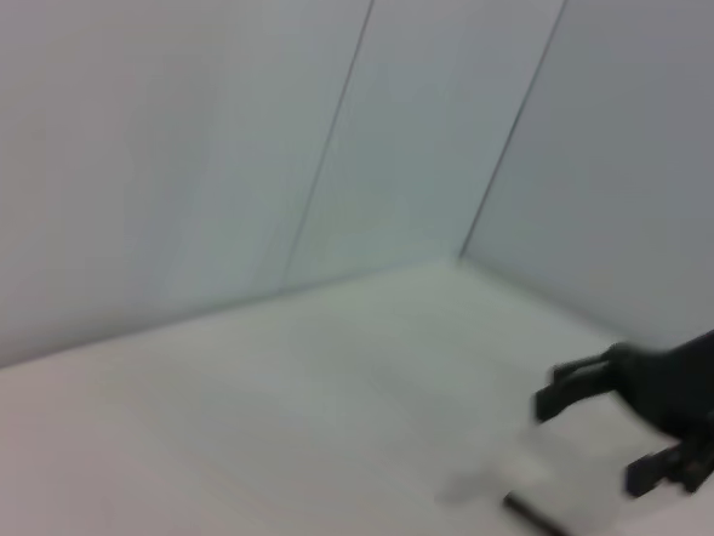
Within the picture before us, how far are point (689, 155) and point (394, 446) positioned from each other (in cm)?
51.7

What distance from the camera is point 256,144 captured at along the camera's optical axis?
56.2 cm

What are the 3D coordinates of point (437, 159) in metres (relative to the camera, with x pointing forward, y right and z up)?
(0.801, 0.086, 0.117)

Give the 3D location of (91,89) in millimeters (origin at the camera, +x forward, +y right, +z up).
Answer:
(430, -153, 103)

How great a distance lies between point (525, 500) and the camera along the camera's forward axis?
528 millimetres

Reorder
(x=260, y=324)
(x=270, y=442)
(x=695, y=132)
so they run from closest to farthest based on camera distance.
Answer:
(x=270, y=442)
(x=260, y=324)
(x=695, y=132)

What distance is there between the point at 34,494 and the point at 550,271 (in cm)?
69.3

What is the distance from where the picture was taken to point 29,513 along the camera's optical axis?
1.204ft

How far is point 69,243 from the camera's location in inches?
18.48

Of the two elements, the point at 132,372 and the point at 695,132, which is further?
the point at 695,132

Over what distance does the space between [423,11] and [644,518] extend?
45.1 cm

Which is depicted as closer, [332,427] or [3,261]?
[3,261]

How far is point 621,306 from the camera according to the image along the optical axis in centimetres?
89.4

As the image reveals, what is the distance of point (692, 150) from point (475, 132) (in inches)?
9.33

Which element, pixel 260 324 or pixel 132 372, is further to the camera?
pixel 260 324

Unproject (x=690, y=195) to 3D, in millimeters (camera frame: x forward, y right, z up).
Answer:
(836, 371, 80)

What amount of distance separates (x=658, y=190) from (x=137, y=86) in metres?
0.621

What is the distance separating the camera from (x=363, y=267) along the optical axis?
793 millimetres

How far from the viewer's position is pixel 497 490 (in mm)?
527

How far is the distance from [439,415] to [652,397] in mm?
188

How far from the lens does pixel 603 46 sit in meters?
0.862

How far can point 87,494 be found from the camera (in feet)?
1.285

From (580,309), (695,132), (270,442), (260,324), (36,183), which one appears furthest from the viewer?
(580,309)
